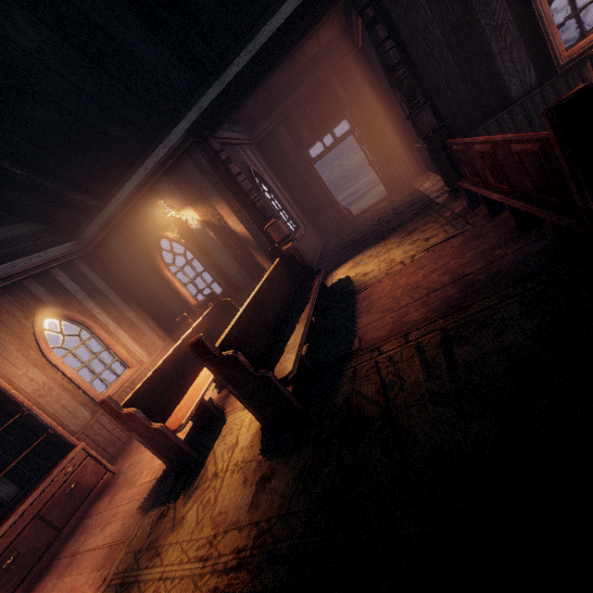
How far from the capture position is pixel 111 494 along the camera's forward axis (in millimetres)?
4512

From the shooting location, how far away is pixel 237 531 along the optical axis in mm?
2350

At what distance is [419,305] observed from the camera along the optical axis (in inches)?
133

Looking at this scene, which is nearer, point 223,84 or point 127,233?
point 223,84

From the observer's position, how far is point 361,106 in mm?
8344

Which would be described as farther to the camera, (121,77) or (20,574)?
(121,77)

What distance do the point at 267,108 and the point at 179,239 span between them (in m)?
5.06

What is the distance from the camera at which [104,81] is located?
4891mm

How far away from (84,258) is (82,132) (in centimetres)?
301

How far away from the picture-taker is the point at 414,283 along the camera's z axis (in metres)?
3.86

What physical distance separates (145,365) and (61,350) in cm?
3362

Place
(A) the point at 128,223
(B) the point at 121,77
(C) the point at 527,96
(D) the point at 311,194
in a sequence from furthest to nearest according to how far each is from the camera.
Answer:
(D) the point at 311,194 → (A) the point at 128,223 → (B) the point at 121,77 → (C) the point at 527,96

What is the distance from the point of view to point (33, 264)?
6.15 m

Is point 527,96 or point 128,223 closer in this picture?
point 527,96

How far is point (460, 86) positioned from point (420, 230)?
2.25m

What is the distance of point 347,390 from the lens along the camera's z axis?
288 centimetres

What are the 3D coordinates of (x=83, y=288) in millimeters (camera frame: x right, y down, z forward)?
(-4914, -182, 6852)

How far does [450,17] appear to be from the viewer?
14.3ft

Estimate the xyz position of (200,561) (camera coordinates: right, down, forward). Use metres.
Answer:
(-0.76, 2.09, 2.34)

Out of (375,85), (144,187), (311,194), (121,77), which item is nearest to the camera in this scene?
(121,77)

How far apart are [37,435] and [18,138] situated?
16.9 feet

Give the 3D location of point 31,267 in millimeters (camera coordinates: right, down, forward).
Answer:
(-5437, -600, 6094)

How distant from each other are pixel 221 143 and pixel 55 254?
451 cm
